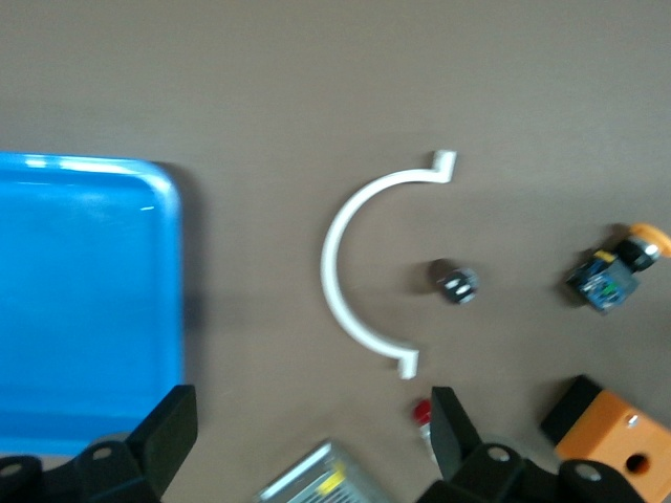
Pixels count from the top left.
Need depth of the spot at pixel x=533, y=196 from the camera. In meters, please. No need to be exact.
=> Close to 0.35 meters.
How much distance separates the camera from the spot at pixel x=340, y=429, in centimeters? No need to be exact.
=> That's 39 centimeters.
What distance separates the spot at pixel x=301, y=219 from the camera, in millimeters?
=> The spot at pixel x=301, y=219 sits about 355 millimeters away.
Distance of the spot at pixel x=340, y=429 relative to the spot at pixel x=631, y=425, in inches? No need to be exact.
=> Around 10 inches.
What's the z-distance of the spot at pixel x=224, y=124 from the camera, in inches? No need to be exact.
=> The depth is 13 inches.
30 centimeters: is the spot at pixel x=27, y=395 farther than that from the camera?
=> Yes
